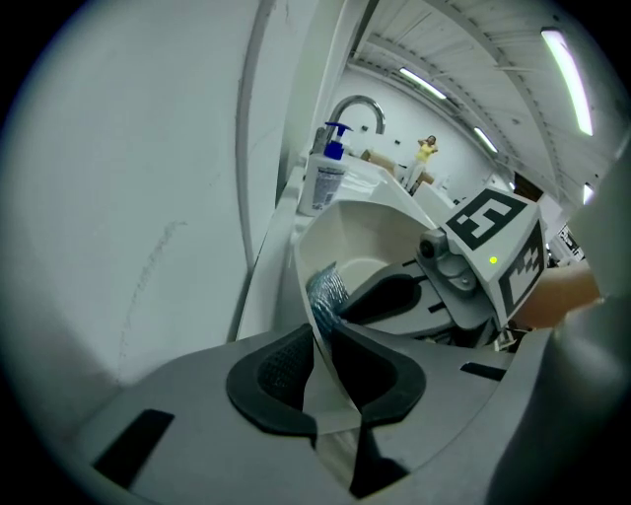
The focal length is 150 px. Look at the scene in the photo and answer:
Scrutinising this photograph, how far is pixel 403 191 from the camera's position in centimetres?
62.5

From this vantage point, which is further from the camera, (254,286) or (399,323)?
(254,286)

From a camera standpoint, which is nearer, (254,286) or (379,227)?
(254,286)

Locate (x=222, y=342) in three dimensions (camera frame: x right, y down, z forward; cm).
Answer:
(-7.3, 6.9, 9.2)

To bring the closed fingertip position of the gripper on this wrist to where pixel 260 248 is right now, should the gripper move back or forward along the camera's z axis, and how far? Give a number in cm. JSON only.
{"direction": "forward", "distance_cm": 5.2}

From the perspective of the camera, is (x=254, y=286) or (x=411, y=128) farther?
(x=411, y=128)

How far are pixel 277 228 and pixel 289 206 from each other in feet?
0.188

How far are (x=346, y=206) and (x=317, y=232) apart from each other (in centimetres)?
8.1

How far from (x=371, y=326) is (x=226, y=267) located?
4.69 inches

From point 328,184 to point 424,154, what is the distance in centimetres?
458.2

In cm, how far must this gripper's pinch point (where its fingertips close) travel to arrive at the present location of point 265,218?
12.4

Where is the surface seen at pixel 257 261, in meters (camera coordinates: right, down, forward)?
(-0.064, 0.010, 0.152)

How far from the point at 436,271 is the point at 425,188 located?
3497 millimetres

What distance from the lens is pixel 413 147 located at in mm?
3285

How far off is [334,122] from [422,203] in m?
3.271

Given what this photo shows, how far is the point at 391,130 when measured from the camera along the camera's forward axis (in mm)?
3092

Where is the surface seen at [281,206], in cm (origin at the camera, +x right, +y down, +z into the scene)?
(-5.7, -7.2, 22.4)

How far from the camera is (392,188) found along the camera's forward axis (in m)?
0.658

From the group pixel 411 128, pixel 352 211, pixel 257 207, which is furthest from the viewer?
pixel 411 128

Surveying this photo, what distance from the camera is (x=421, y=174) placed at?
324.1 cm

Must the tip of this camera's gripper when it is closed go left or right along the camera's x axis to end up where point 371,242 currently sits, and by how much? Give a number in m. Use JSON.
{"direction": "right", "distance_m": 0.094}

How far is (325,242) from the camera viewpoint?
215 mm

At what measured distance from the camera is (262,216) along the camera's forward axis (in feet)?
0.474

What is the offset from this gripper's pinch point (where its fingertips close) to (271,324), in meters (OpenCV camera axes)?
(-0.048, 0.009, 0.011)

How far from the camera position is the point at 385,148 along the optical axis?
3.418 metres

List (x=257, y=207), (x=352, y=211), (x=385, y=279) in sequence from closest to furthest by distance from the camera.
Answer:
(x=257, y=207)
(x=385, y=279)
(x=352, y=211)

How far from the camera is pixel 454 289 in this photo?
3.35 inches
